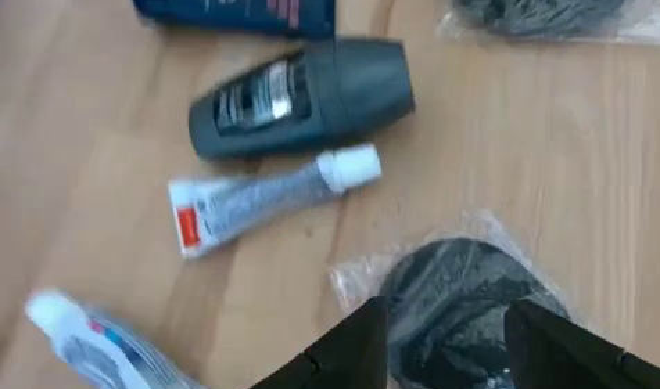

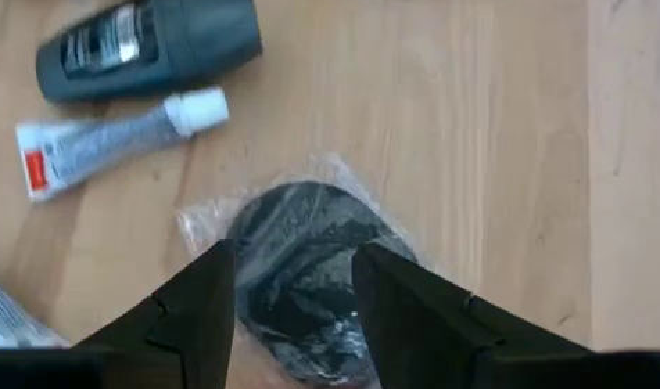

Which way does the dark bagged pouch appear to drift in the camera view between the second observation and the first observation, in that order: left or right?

right

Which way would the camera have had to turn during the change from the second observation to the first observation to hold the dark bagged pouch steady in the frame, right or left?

right

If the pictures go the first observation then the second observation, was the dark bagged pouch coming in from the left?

no

